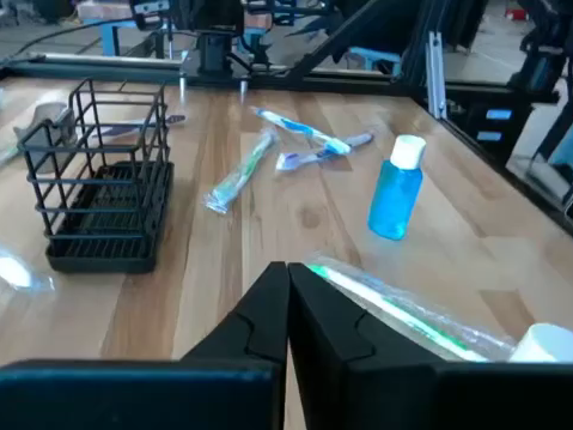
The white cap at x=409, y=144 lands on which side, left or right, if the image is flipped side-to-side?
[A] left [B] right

[A]

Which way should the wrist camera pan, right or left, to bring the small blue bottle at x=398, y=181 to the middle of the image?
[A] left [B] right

[B]

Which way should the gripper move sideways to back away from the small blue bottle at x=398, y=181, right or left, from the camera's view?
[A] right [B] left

[B]

